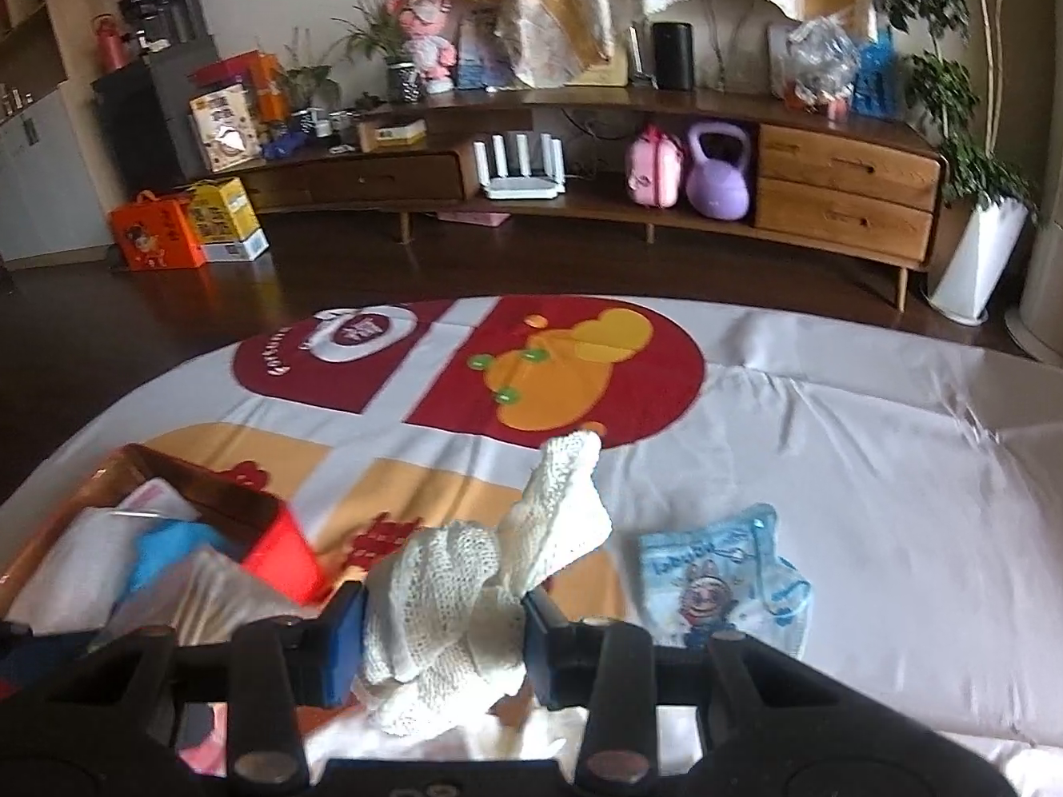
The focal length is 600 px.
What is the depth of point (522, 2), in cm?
129.8
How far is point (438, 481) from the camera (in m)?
0.41
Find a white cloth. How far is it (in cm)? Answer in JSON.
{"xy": [446, 616], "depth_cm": 12.8}
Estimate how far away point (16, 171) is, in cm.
243.1
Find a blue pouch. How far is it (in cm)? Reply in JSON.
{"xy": [717, 576], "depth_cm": 30.3}
